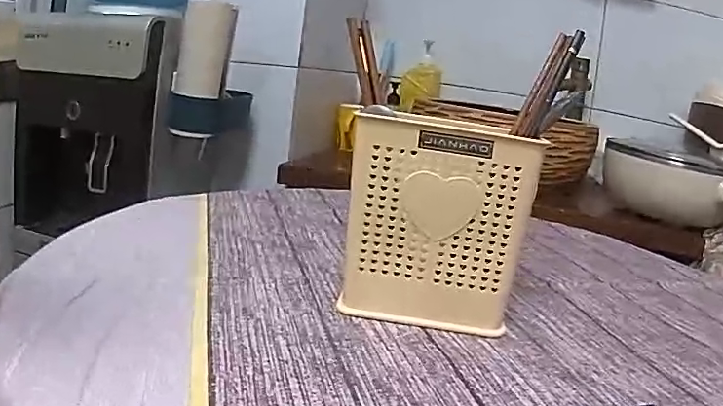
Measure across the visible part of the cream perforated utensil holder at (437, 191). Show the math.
Physical size ≈ 12.9 cm
Edges: (350, 209), (523, 236)
Size in the image = sqrt((523 - 350)^2 + (236 - 209)^2) = 175 px
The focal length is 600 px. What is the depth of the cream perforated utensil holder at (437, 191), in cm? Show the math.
Distance from the camera = focal length * physical size / size in the image = 600 * 12.9 / 175 = 44.2 cm
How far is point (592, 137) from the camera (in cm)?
108.9
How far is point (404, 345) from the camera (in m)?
0.425
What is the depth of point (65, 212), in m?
1.032
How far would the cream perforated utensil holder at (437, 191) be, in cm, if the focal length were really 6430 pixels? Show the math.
Distance from the camera = focal length * physical size / size in the image = 6430 * 12.9 / 175 = 474.0 cm
